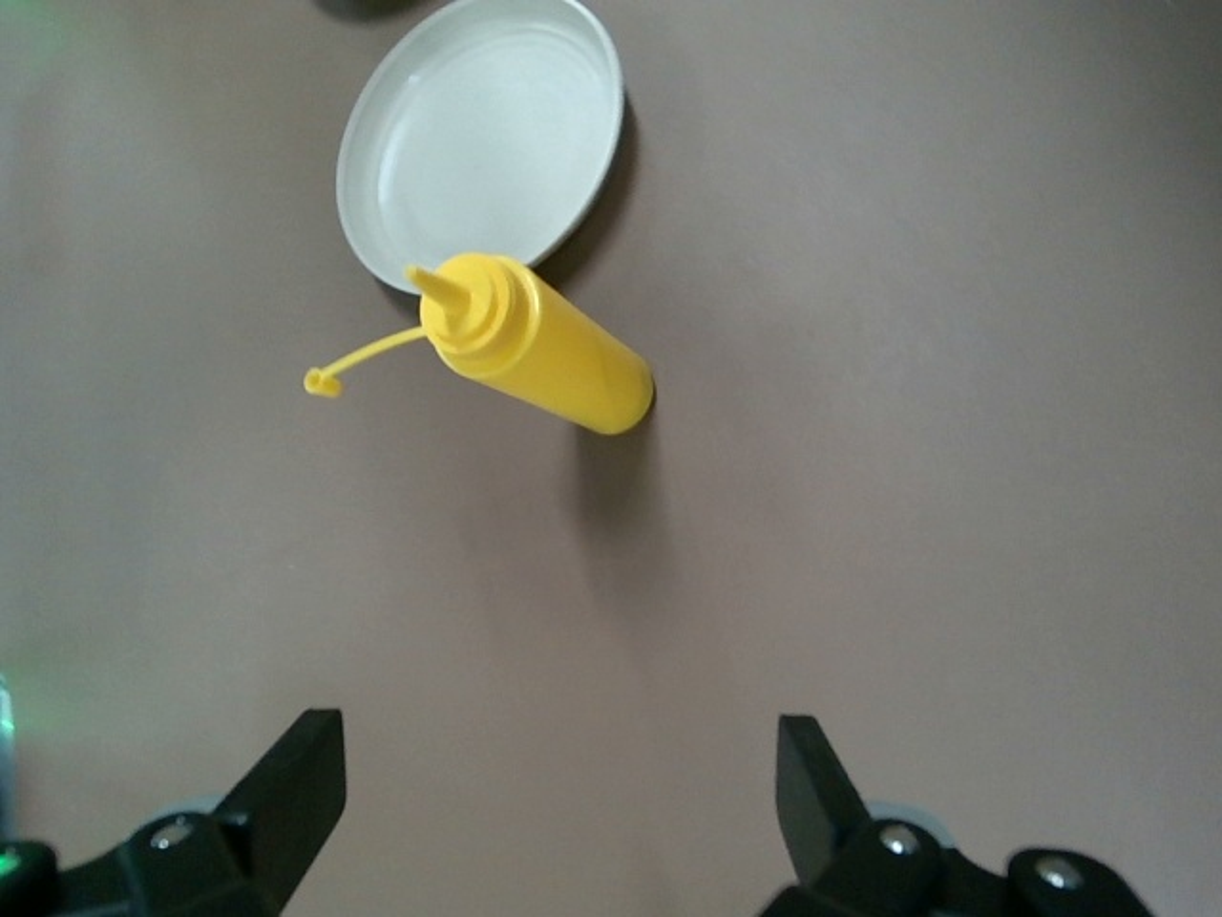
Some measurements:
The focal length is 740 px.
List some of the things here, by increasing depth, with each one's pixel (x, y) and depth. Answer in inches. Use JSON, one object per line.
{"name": "yellow squeeze bottle", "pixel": [491, 319], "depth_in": 10.2}
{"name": "white plate", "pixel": [493, 127], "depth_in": 18.0}

